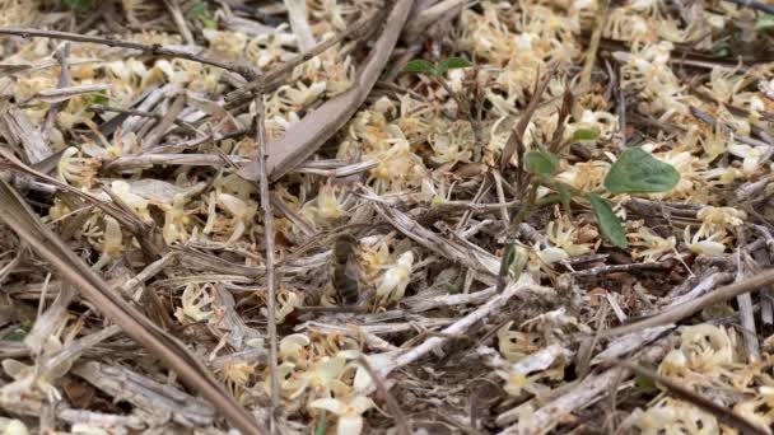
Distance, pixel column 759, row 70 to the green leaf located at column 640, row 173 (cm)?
8.2
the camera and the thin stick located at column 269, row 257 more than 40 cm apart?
no
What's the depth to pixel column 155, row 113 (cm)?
29.5
